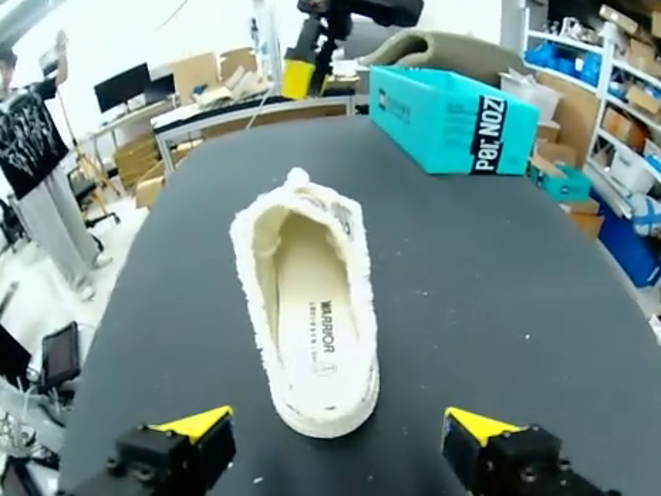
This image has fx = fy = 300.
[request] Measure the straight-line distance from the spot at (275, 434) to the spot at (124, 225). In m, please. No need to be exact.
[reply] ~2.39 meters.
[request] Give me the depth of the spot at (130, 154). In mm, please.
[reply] ~2338 millimeters.
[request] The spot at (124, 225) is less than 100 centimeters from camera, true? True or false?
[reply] False.
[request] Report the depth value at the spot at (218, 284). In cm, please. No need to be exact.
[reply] ~30 centimeters.
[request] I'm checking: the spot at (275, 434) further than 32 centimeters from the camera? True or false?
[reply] False.
